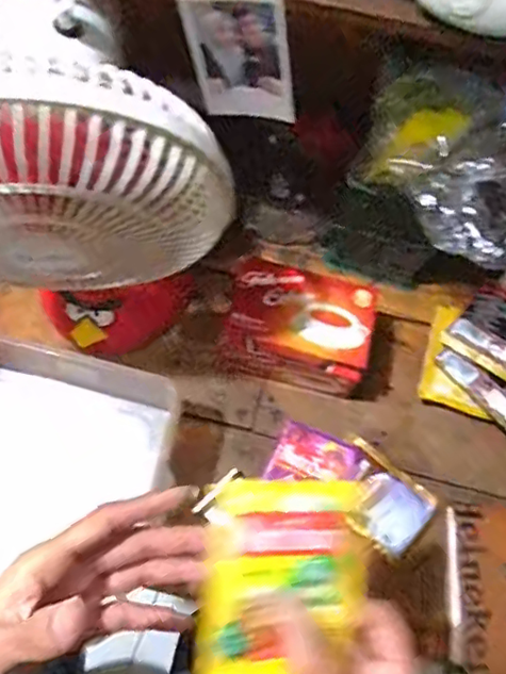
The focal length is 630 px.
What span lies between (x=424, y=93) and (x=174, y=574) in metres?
0.328

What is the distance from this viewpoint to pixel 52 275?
0.416 m

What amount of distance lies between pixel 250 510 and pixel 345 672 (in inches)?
3.85

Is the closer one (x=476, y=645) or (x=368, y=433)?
(x=476, y=645)

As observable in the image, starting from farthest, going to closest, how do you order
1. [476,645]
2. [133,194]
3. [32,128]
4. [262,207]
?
1. [262,207]
2. [476,645]
3. [133,194]
4. [32,128]

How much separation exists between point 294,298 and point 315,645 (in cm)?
29.4

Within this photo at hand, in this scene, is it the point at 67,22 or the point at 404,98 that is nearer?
the point at 67,22

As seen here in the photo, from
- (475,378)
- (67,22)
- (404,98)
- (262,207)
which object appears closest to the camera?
(67,22)

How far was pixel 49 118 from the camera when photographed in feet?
0.941

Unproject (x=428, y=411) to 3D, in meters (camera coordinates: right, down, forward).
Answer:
(0.163, 0.069, 0.588)

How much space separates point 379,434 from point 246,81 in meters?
0.333

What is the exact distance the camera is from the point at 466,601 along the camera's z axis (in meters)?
0.504

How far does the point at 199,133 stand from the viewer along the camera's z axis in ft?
1.088

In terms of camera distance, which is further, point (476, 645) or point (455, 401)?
point (455, 401)

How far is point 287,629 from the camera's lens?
0.982 ft

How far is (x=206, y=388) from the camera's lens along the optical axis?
57.2cm

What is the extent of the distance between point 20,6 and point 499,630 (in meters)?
0.558

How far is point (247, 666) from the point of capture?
294mm

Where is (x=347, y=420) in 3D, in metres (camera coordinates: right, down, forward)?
(0.087, 0.076, 0.585)

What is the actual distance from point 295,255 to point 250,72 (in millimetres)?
264

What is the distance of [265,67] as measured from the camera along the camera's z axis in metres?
0.391

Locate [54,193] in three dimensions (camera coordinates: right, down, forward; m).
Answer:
(-0.097, -0.070, 0.310)

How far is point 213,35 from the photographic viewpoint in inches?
15.00
